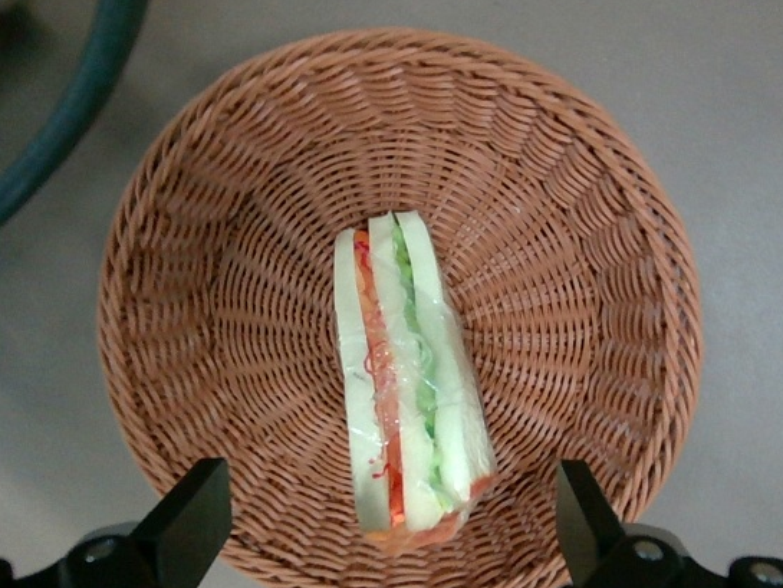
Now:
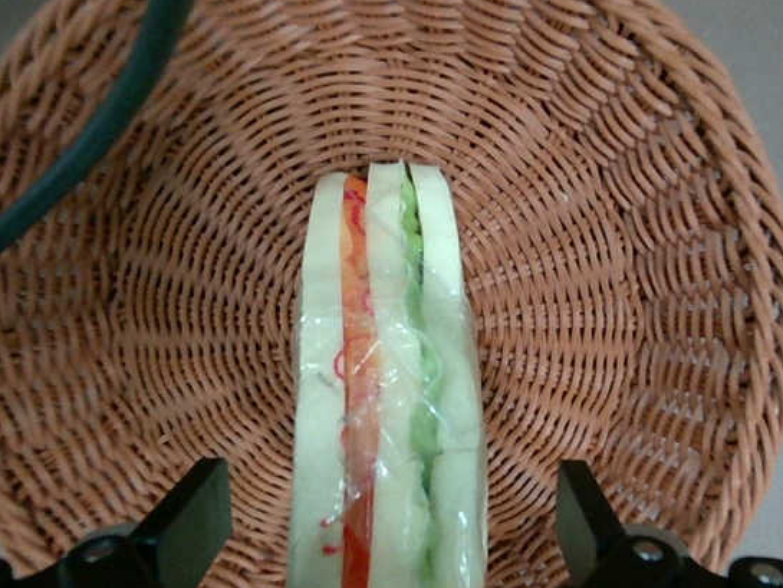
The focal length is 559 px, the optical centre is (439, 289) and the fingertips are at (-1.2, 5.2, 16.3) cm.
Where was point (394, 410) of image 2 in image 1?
[404, 387]
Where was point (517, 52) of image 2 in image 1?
[456, 114]
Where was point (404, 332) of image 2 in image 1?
[405, 336]
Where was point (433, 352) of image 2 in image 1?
[425, 346]
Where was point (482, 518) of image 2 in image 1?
[472, 445]
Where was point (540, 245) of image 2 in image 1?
[505, 249]
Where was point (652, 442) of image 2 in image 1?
[619, 378]
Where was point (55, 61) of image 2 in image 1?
[177, 158]
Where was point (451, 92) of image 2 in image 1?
[418, 151]
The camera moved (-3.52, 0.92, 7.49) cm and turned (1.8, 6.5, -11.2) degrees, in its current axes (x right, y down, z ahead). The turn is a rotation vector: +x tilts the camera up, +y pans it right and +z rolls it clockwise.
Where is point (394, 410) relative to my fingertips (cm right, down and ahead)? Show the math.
In image 1: (404, 387)
Lens distortion: small
Without the rotation = (404, 387) rotated by (-1.8, -6.5, 11.2) degrees = (319, 392)
Disparity in x = 319 - 394 = -75 px
Pixels from centre = 319 - 439 = -120 px
Depth = (focal length · move right - pixels from centre · move ahead) / disparity = (559 · (-3.52) - (-120) · 7.49) / (-75) = (-1967.68 - (-898.8)) / (-75) = -1068.88 / (-75) = 14.3 cm
Right of the camera = (x - centre x) · depth / focal length = (394 - 439) · 14.3 / 559 = -1.2 cm
Down from the camera = (y - centre y) · depth / focal length = (410 - 289) · 14.3 / 559 = 3.1 cm
From the fingertips = (right, down, depth) - fingertips = (-1.2, 3.1, 14.3) - (-1.2, 5.2, 16.3) = (0.0, -2.1, -2.0) cm
Would the fingertips close on that exact spot? no
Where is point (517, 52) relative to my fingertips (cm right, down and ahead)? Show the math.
In image 1: (456, 114)
Lens distortion: small
Without the rotation = (456, 114) rotated by (-1.8, -6.5, 11.2) degrees = (425, 133)
Disparity in x = 425 - 517 = -92 px
Pixels from centre = 425 - 439 = -14 px
Depth = (focal length · move right - pixels from centre · move ahead) / disparity = (559 · (-3.52) - (-14) · 7.49) / (-92) = (-1967.68 - (-104.86)) / (-92) = -1862.82 / (-92) = 20.2 cm
Right of the camera = (x - centre x) · depth / focal length = (517 - 439) · 20.2 / 559 = 2.8 cm
Down from the camera = (y - centre y) · depth / focal length = (52 - 289) · 20.2 / 559 = -8.6 cm
From the fingertips = (right, down, depth) - fingertips = (2.8, -8.6, 20.2) - (-1.2, 5.2, 16.3) = (4.0, -13.8, 3.9) cm
Would the fingertips close on that exact spot? no
